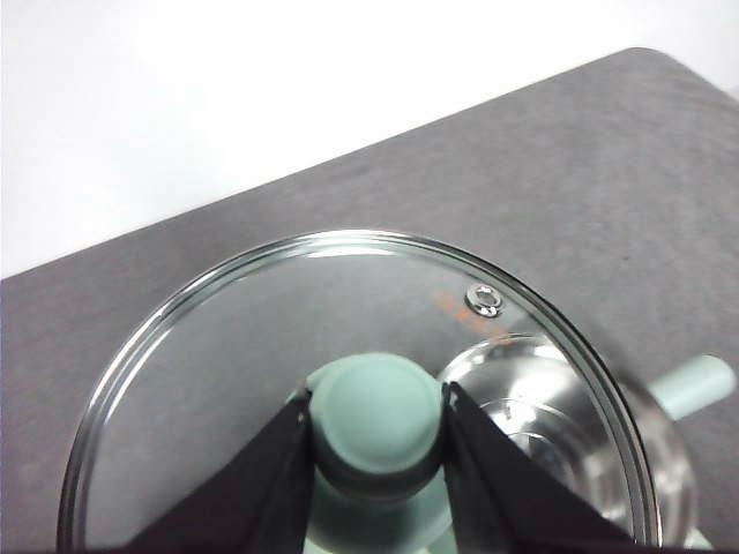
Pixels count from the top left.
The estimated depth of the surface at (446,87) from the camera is 66.0 centimetres.
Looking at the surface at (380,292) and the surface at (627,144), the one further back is the surface at (627,144).
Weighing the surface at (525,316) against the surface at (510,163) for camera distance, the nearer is the surface at (525,316).
